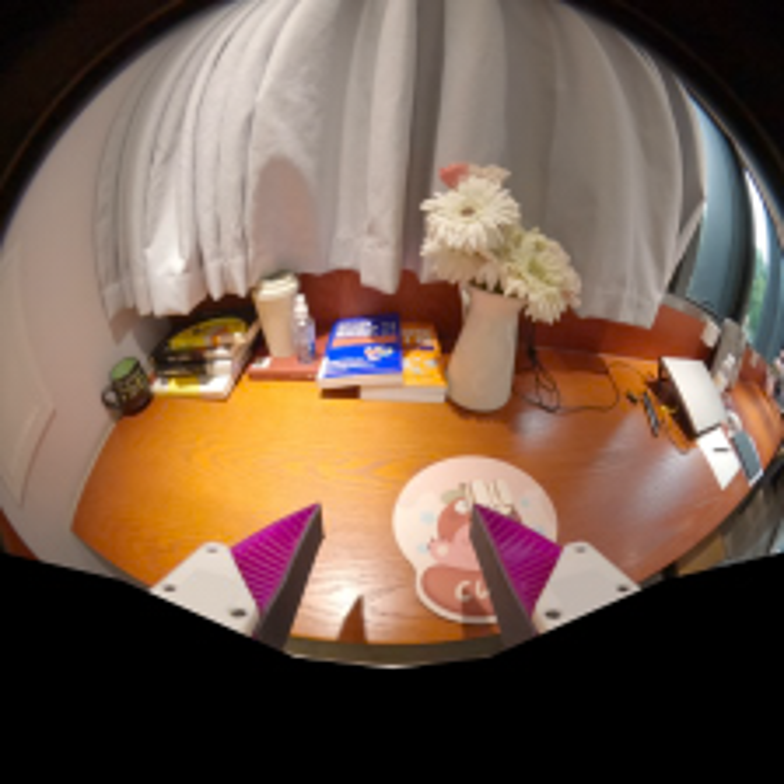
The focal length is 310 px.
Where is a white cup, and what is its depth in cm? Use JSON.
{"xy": [274, 295], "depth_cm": 49.1}
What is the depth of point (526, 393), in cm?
56.8
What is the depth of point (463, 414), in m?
0.52
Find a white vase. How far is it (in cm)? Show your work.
Location: (481, 372)
Edges: (456, 345), (511, 356)
Apparent size = sqrt((511 - 456)**2 + (356 - 345)**2) = 56 px
True size ~ 9.3 cm
Distance from the camera = focal length * true size / apparent size = 310 * 9.3 / 56 = 51.5 cm
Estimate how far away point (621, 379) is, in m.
0.62
